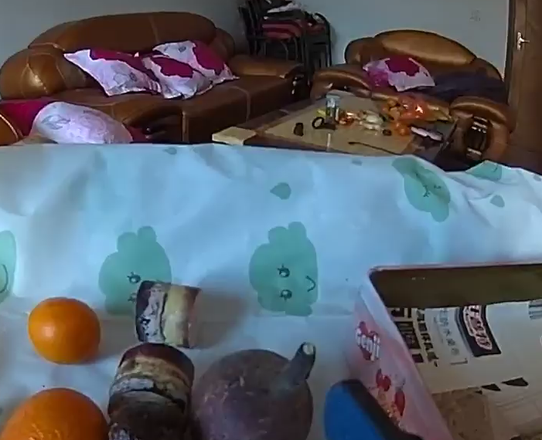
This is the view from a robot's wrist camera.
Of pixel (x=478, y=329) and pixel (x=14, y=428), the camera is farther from pixel (x=478, y=329).
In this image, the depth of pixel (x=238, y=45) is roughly 423 centimeters.
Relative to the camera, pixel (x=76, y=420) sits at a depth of 14 centimeters.
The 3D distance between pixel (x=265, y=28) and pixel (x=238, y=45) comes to 42 centimeters.
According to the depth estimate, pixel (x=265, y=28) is 391 centimeters from the camera.
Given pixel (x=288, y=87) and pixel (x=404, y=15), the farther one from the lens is pixel (x=404, y=15).
